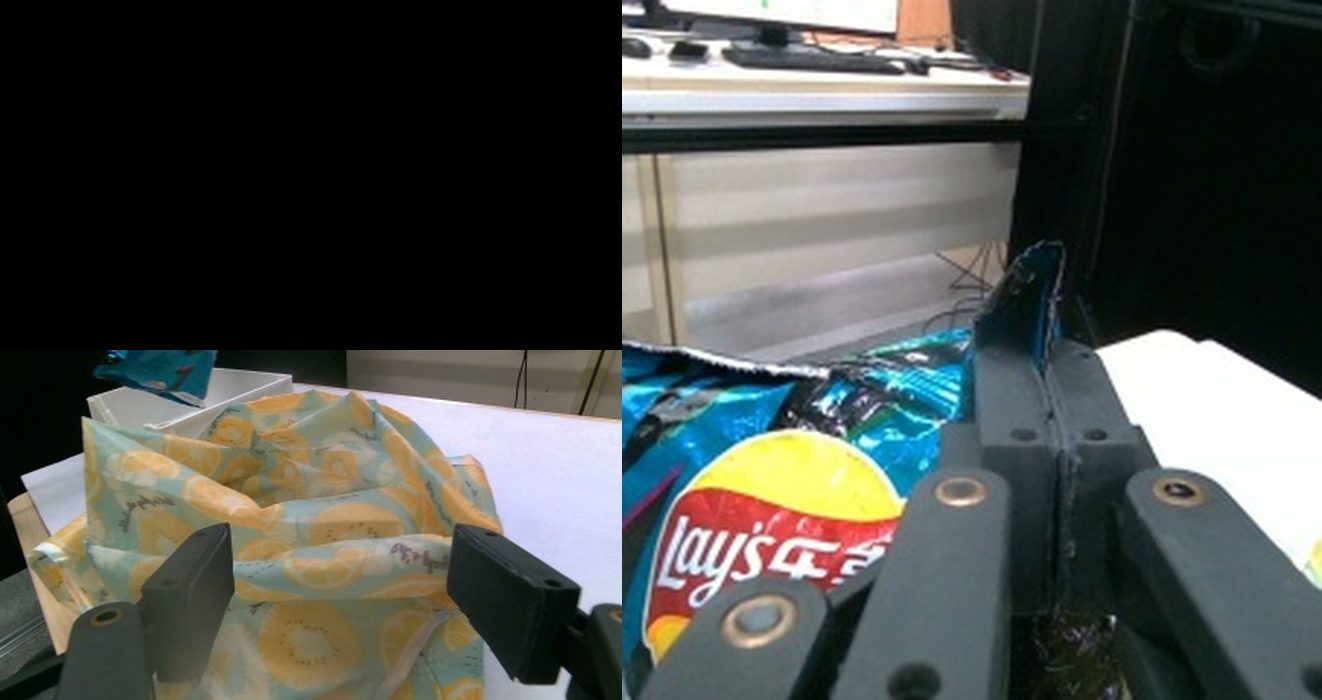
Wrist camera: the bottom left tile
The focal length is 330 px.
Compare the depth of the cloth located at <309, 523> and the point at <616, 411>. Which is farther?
Between the cloth located at <309, 523> and the point at <616, 411>, the greater distance from the camera belongs to the point at <616, 411>.
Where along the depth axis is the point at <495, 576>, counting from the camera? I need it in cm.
From where the picture was taken, the point at <495, 576> is about 7.7 cm away.
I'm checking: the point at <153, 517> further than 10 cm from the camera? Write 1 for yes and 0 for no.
1
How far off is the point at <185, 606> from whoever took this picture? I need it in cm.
The z-distance from the camera to the point at <185, 606> is 6.6 cm.
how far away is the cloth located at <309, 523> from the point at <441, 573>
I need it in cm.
Straight-line distance, the point at <441, 573> to the cloth located at <309, 523>: 6.0 cm.
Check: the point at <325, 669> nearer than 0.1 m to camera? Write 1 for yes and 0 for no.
0
